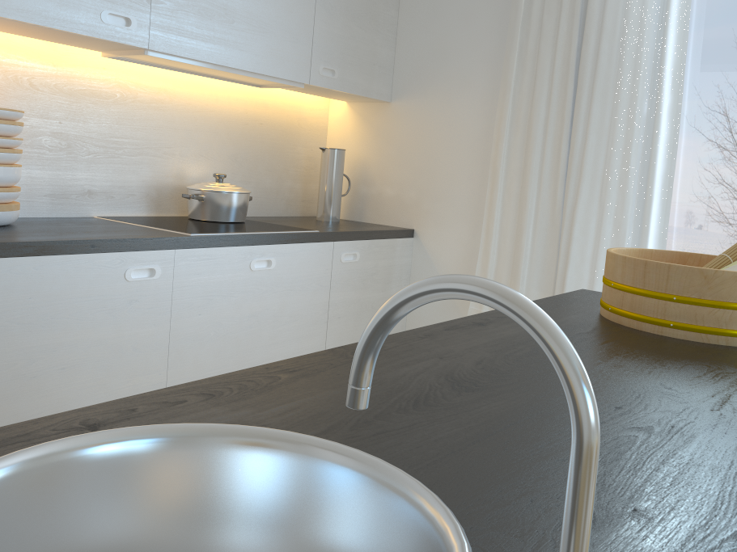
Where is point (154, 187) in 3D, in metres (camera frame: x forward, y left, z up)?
(2.89, 0.87, 0.36)

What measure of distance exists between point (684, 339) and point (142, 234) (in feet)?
5.32

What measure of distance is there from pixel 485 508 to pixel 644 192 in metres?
2.38

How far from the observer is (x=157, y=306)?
2279mm

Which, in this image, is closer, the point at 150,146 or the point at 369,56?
the point at 150,146

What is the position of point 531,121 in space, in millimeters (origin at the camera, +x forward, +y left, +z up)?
(2925, -677, 640)

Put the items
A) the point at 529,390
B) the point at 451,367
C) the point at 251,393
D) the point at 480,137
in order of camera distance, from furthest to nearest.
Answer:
the point at 480,137 → the point at 451,367 → the point at 529,390 → the point at 251,393

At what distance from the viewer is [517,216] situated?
9.90ft

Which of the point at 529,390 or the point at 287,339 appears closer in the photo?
the point at 529,390

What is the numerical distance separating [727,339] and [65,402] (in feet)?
5.64

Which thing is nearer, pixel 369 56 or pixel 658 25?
pixel 658 25

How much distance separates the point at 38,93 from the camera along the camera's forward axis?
2446 mm

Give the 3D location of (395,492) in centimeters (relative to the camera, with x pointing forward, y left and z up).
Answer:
(63, -2, -19)

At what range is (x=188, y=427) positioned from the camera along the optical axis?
2.32 feet

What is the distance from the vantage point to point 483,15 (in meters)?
3.11

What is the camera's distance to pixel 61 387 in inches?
81.2

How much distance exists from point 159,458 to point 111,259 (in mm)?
1546

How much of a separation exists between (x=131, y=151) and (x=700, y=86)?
2216 mm

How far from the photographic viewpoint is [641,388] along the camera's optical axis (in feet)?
3.25

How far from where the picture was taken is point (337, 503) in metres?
0.68

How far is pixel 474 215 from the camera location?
127 inches

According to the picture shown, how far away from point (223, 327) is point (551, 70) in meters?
1.66

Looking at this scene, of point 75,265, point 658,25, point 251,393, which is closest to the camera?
point 251,393
